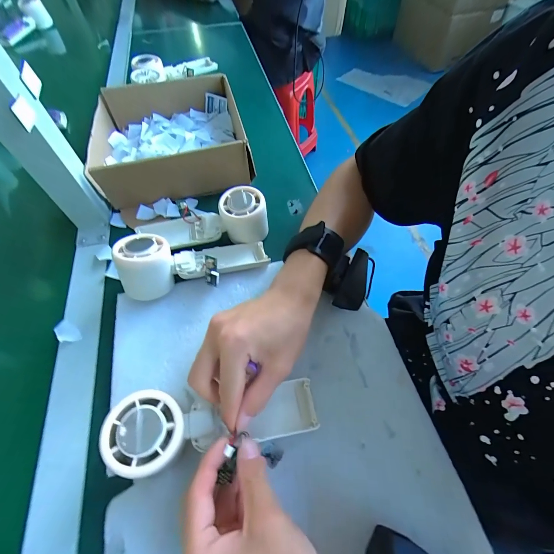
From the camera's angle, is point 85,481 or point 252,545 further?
point 85,481

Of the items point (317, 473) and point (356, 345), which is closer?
point (317, 473)

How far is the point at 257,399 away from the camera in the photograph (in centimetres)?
22.0

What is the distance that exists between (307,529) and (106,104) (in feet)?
1.961

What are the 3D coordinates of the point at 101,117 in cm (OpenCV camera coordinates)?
(-26.6, -24.3, 43.7)

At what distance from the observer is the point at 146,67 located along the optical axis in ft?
1.749

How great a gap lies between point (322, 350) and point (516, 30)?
27.5cm

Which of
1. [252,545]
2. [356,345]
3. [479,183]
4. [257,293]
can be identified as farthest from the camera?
[257,293]

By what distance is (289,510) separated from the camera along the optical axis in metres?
0.226

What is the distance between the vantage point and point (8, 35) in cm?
74.3

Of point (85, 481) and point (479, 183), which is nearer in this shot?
point (479, 183)

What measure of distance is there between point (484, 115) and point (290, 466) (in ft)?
0.984

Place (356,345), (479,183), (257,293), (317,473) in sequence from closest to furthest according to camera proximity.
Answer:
1. (479,183)
2. (317,473)
3. (356,345)
4. (257,293)

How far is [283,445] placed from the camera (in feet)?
0.825

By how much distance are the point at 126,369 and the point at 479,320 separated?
33.3 centimetres

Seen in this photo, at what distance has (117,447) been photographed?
7.96 inches

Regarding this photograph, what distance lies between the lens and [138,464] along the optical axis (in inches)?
7.85

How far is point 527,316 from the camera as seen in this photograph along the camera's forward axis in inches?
8.46

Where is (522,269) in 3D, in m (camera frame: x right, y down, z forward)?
(0.179, -0.006, 0.211)

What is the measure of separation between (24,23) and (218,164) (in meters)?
0.852

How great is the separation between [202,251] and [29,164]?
202 mm

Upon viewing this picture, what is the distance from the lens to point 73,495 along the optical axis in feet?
0.780

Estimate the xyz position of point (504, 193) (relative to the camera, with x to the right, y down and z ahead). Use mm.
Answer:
(164, -60, 208)
